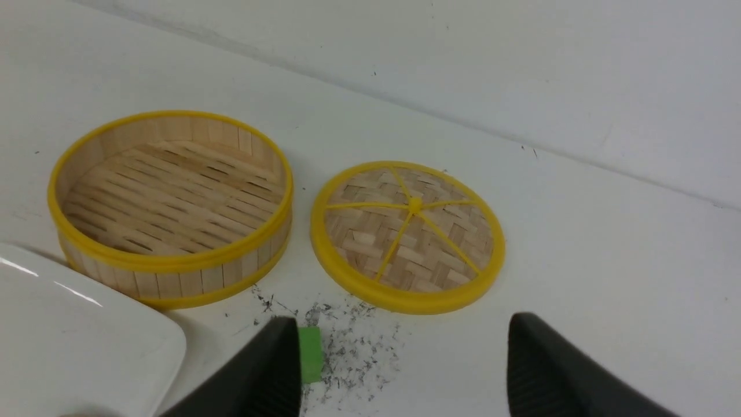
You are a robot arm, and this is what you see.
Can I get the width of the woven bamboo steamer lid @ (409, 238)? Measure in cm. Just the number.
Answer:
21.1
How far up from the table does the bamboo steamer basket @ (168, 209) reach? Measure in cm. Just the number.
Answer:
6.4
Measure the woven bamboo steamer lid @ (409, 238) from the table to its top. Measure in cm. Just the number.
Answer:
3.6
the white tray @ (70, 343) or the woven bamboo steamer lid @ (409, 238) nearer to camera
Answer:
white tray
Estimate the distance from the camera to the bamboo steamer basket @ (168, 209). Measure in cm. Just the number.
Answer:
52.5
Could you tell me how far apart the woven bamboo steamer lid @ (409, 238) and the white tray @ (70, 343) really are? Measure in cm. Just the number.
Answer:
31.9
